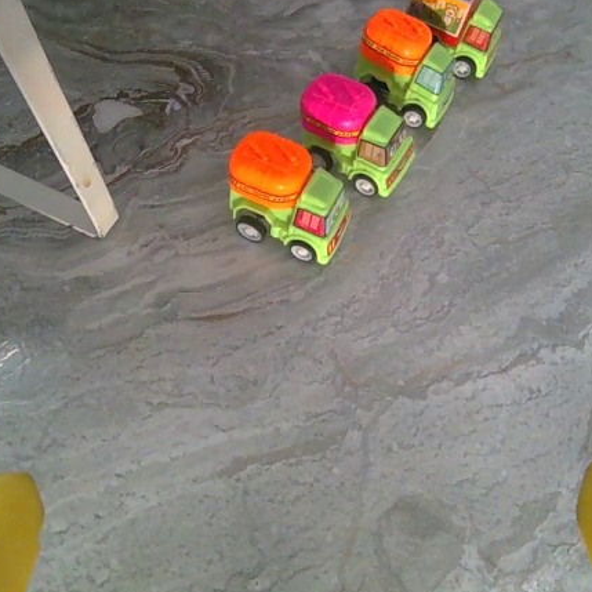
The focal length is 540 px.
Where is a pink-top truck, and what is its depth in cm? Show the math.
Location: (353, 134)
Edge pixels: (300, 99), (407, 167)
Span in the image = √((407 - 300)² + (167 - 99)²) = 127 px
Physical span ≈ 5.4 cm
Depth = focal length × physical span / span in the image = 540 × 5.4 / 127 = 23.0 cm
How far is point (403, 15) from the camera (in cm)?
24.1
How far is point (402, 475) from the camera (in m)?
0.189
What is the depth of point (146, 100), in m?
0.254
